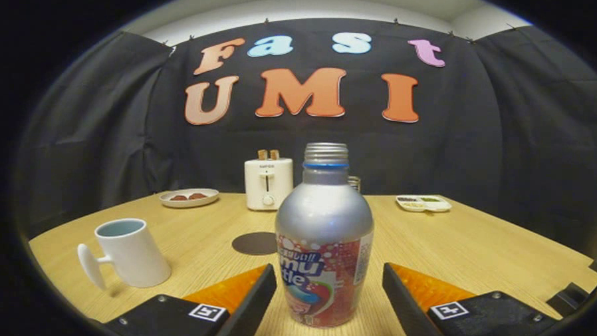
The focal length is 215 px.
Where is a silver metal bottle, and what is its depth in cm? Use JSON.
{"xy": [324, 238], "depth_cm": 13.4}
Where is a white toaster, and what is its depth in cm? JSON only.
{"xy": [268, 182], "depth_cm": 60.2}
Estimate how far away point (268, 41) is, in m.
0.74
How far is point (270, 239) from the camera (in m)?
0.40
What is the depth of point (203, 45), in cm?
73.4
